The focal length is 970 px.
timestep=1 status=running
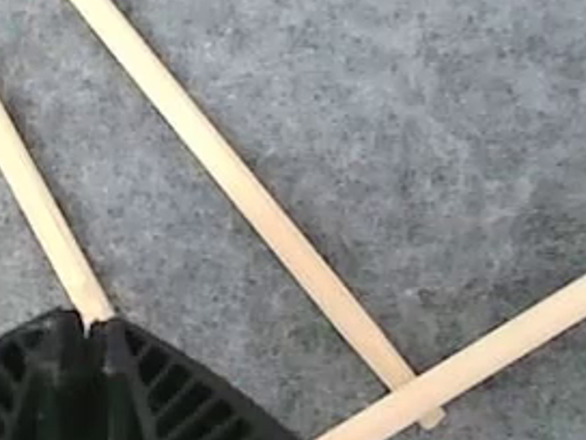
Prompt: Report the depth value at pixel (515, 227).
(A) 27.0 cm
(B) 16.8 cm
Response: B

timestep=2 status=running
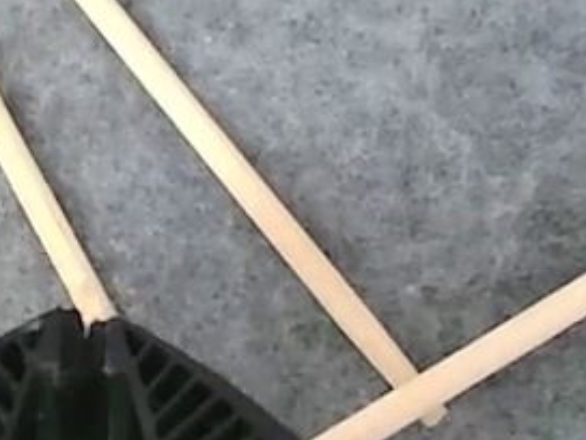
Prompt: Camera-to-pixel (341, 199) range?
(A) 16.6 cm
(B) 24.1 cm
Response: A

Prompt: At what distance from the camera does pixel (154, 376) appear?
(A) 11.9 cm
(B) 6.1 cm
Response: A

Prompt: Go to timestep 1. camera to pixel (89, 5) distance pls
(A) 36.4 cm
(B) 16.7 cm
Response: B

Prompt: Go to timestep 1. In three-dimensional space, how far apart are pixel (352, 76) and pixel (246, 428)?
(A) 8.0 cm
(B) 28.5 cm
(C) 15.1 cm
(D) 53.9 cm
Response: A

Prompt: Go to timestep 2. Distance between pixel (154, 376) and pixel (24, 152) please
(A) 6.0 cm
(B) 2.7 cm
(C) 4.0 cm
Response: A

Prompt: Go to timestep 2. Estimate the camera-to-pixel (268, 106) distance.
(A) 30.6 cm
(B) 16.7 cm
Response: B

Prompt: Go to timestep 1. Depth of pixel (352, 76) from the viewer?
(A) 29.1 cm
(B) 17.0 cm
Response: B

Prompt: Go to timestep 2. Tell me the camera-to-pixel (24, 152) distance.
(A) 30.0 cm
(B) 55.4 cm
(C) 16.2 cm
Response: C

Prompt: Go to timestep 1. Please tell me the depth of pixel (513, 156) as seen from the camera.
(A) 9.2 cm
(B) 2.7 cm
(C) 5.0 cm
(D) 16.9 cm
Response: D

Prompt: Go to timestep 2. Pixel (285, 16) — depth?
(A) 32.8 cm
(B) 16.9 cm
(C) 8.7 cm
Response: B

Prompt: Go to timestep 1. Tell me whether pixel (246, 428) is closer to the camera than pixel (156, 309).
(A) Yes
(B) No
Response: A

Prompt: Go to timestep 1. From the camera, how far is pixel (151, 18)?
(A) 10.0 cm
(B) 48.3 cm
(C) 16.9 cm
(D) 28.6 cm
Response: C

